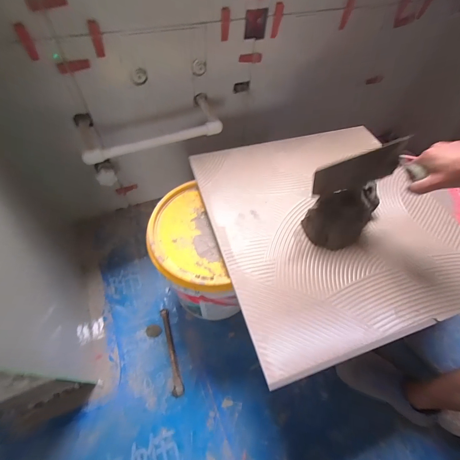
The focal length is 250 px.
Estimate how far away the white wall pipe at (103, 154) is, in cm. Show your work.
Edge pixels: (82, 152), (222, 122)
Physical span ~ 40.2 cm
Span in the image = sqrt((222 - 82)**2 + (152 - 122)**2) = 143 px
Depth = focal length * physical span / span in the image = 250 * 40.2 / 143 = 70.3 cm
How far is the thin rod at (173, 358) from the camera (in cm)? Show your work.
Edge pixels: (166, 308), (178, 397)
Physical span ~ 27.0 cm
Span in the image = sqrt((178 - 166)**2 + (397 - 308)**2) = 90 px
Depth = focal length * physical span / span in the image = 250 * 27.0 / 90 = 75.0 cm
